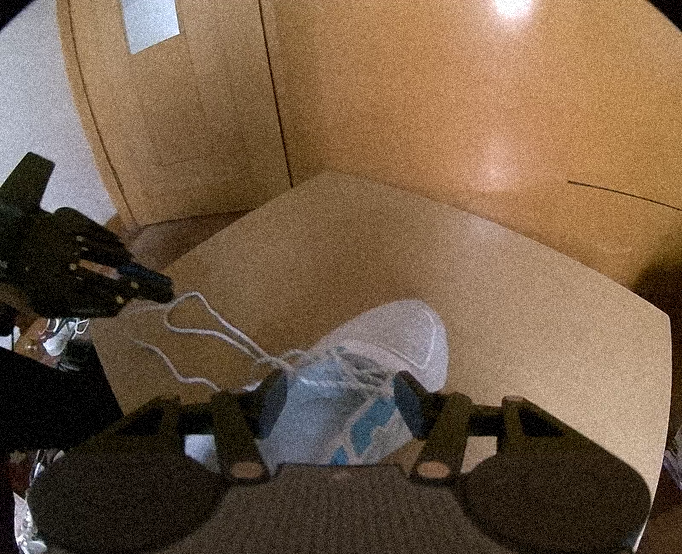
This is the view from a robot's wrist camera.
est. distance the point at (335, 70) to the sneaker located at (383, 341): 45.6 cm
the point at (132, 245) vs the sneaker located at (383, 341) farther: the point at (132, 245)
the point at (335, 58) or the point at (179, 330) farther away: the point at (335, 58)
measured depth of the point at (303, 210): 48.8 cm
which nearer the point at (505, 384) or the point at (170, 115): the point at (505, 384)
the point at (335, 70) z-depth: 43.1 cm
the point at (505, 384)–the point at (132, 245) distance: 141.3 cm
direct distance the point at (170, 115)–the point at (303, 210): 77.1 cm
